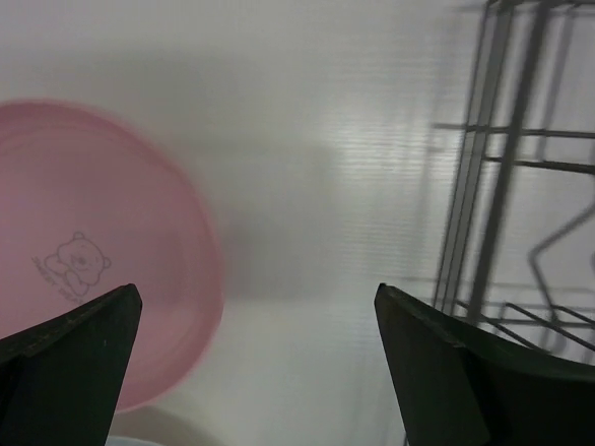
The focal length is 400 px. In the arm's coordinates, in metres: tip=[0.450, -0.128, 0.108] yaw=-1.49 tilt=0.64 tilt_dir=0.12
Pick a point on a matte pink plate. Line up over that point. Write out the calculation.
Matte pink plate: at (68, 208)
Going straight down, the gripper lands at: (266, 238)
Offset right in the image ≈ -0.121 m
Offset up in the image ≈ 0.018 m
Image right, in the arm's axes = (cos(yaw), sin(yaw)) = (cos(-1.49), sin(-1.49)) = (0.081, -0.997)
Image up, in the arm's axes = (-sin(yaw), cos(yaw)) = (0.997, 0.081)
Move = offset right · image right + offset up · image up = -0.121 · (0.081, -0.997) + 0.018 · (0.997, 0.081) = (0.008, 0.122) m
Target = tip + move = (0.450, -0.128) + (0.008, 0.122) = (0.458, -0.006) m
Distance to move = √(0.008² + 0.122²) = 0.122 m
Already lined up (within 0.02 m)? 0.122 ≥ 0.02, so no
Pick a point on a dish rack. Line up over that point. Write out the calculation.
Dish rack: at (512, 129)
Going straight down, the gripper lands at: (266, 238)
Offset right in the image ≈ 0.136 m
Offset up in the image ≈ 0.061 m
Image right, in the arm's axes = (cos(yaw), sin(yaw)) = (cos(-1.49), sin(-1.49)) = (0.081, -0.997)
Image up, in the arm's axes = (-sin(yaw), cos(yaw)) = (0.997, 0.081)
Move = offset right · image right + offset up · image up = 0.136 · (0.081, -0.997) + 0.061 · (0.997, 0.081) = (0.072, -0.131) m
Target = tip + move = (0.450, -0.128) + (0.072, -0.131) = (0.522, -0.259) m
Distance to move = √(0.072² + (-0.131)²) = 0.149 m
Already lined up (within 0.02 m)? 0.149 ≥ 0.02, so no
